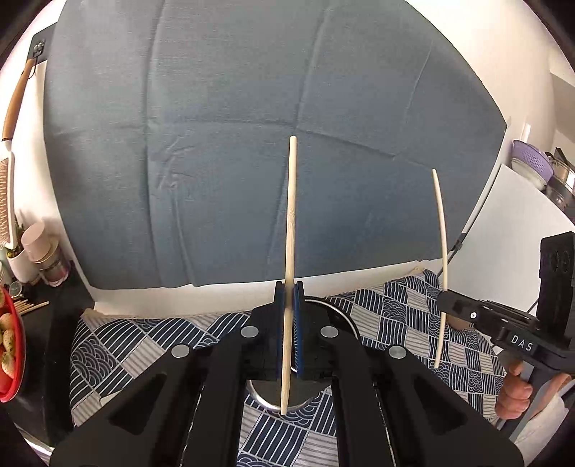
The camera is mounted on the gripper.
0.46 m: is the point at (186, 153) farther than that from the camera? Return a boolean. False
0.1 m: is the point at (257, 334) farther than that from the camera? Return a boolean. False
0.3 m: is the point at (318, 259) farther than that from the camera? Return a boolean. True
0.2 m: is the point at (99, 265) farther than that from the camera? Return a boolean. True
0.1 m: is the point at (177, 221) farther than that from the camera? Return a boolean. True
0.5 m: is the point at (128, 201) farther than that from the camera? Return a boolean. False
